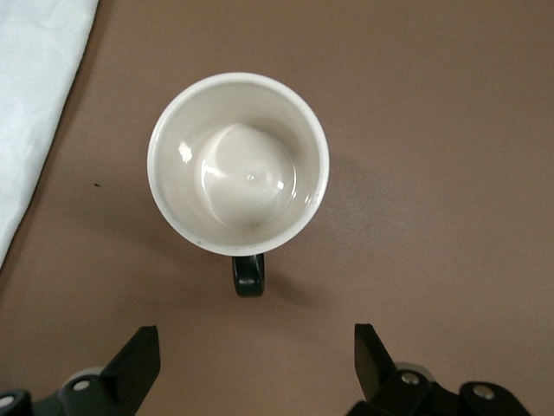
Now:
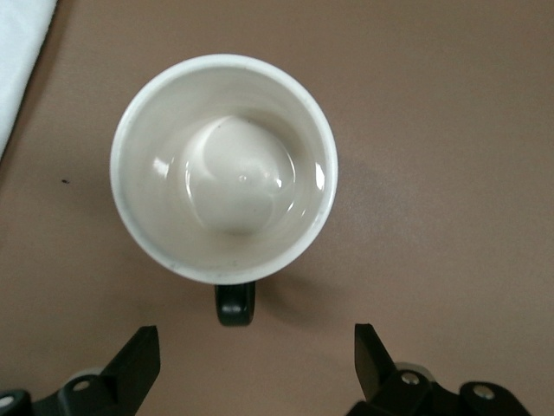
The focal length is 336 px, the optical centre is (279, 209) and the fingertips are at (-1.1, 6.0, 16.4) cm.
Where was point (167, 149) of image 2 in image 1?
[188, 151]
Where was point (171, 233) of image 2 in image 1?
[194, 220]
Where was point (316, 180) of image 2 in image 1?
[312, 176]
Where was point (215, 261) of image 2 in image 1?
[231, 240]
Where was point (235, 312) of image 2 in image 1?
[249, 283]
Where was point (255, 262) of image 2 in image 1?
[264, 239]
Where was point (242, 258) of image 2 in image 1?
[253, 238]
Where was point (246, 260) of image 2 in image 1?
[256, 239]
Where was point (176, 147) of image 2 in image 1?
[194, 150]
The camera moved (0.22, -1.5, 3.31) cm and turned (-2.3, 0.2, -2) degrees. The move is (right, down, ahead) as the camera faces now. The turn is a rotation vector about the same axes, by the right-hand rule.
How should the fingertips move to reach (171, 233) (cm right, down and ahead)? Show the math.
Same point in image 1: (194, 220)
Lens distortion: small
With the camera's turn undone = (194, 220) rotated by (2.3, -0.2, 2) degrees = (193, 204)
Disparity in y = 204 - 233 = -29 px
Pixels from centre = 204 - 209 = -5 px
Depth = (focal length * move down - pixels from centre * move ahead) / disparity = (336 * (-1.5) - (-5) * 3.31) / (-29) = (-504 - (-16.55)) / (-29) = -487.45 / (-29) = 16.8 cm
Right of the camera = (x - centre x) * depth / focal length = (171 - 279) * 16.8 / 336 = -5.4 cm
Down from the camera = (y - centre y) * depth / focal length = (233 - 209) * 16.8 / 336 = 1.2 cm
Offset = (right, down, depth) - fingertips = (-5.4, 1.2, 16.8) - (-1.1, 6.0, 16.4) = (-4.3, -4.8, 0.4) cm
Between the fingers? no
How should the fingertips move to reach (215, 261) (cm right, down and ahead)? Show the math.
Same point in image 1: (231, 240)
Lens distortion: small
With the camera's turn undone = (231, 240) rotated by (2.3, -0.2, 2) degrees = (229, 225)
Disparity in y = 225 - 261 = -36 px
Pixels from centre = 225 - 209 = 16 px
Depth = (focal length * move down - pixels from centre * move ahead) / disparity = (336 * (-1.5) - 16 * 3.31) / (-36) = (-504 - 52.96) / (-36) = -556.96 / (-36) = 15.5 cm
Right of the camera = (x - centre x) * depth / focal length = (215 - 279) * 15.5 / 336 = -3.0 cm
Down from the camera = (y - centre y) * depth / focal length = (261 - 209) * 15.5 / 336 = 2.4 cm
Offset = (right, down, depth) - fingertips = (-3.0, 2.4, 15.5) - (-1.1, 6.0, 16.4) = (-1.9, -3.6, -0.9) cm
Between the fingers? no
